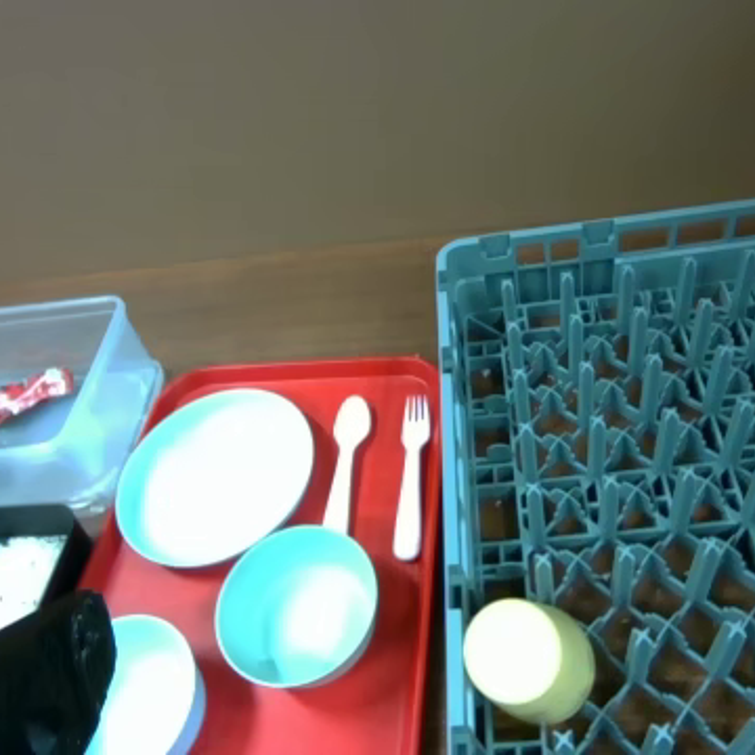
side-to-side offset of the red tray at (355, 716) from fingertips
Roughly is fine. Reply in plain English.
Taken left-right from the claw, the red tray at (355, 716) is located 2 inches left.

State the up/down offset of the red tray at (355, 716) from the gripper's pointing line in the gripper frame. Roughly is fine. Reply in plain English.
From the hand camera's perspective, the red tray at (355, 716) is offset from the gripper centerline by 13 inches down.

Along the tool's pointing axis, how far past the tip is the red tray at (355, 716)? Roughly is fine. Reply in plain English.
Projected onto the approach axis, the distance from the fingertips to the red tray at (355, 716) comes to 10 inches.

